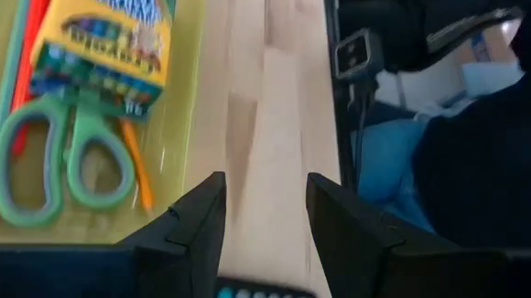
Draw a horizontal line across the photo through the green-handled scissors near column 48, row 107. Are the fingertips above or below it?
below
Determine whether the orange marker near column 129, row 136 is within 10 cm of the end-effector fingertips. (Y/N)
N
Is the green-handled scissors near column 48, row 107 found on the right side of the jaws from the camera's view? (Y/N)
N
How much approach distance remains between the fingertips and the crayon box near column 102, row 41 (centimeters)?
about 9.6 cm
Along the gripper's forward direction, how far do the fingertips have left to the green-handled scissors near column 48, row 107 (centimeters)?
about 8.5 cm
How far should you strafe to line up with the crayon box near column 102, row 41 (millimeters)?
left by 99 mm
